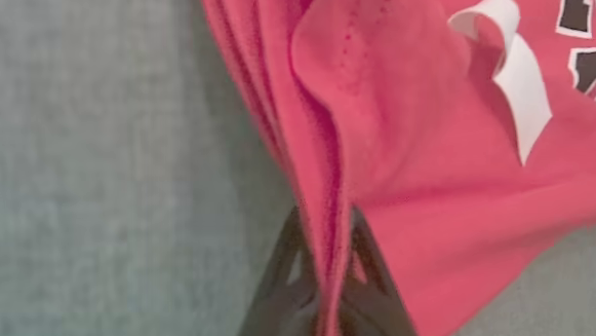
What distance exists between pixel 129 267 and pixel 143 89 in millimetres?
37

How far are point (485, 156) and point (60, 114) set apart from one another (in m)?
0.12

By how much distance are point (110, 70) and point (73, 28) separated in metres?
0.01

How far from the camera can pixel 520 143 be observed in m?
0.17

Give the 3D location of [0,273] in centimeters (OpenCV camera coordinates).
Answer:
(-5.3, 1.9, 9.1)

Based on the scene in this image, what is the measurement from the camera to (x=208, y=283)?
115 mm

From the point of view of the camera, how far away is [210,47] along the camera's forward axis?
11.5cm

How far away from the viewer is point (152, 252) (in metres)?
0.11

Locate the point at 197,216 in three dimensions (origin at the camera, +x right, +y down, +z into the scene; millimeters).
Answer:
(-22, 11, 113)

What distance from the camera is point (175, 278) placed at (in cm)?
11.1

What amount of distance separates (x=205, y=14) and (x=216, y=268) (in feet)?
0.18

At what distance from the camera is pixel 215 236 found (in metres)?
0.12

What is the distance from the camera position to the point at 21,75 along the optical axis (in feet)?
0.30

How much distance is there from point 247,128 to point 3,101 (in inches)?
1.96

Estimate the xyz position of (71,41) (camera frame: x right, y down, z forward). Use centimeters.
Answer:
(-4.3, -2.4, 9.8)

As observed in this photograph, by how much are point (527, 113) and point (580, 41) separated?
2.17 inches

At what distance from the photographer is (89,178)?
0.328ft

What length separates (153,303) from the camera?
0.11 metres
